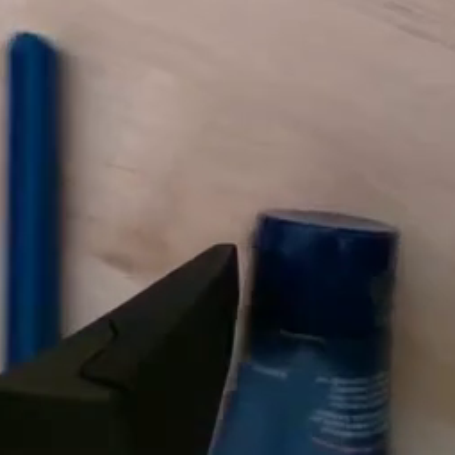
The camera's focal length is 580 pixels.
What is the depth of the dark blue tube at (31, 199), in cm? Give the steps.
Real size: about 1.1 cm
Edges: (6, 199), (59, 199)
Size in pixels = 59 - 6 = 53 px
Depth = focal length * real size / size in pixels = 580 * 1.1 / 53 = 12.0 cm
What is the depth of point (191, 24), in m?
0.14
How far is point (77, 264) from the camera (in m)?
0.13
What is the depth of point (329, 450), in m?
0.10
